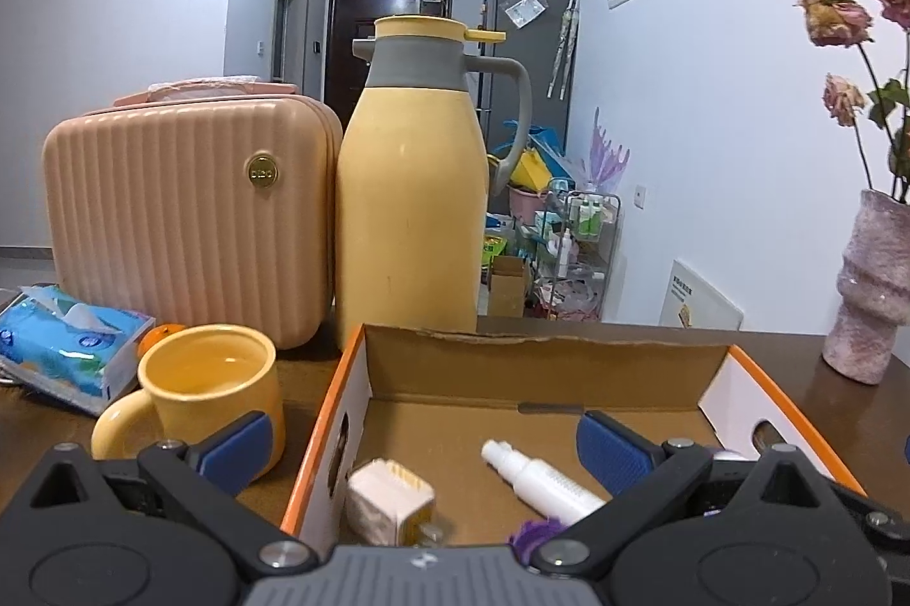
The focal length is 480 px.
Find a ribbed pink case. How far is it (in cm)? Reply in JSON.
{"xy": [163, 227], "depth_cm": 38.0}
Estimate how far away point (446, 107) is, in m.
0.375
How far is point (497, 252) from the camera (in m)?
2.636
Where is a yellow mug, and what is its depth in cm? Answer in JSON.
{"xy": [202, 377], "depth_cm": 32.7}
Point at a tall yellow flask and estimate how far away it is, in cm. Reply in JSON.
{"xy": [412, 181], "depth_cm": 37.8}
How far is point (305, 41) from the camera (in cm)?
357.7
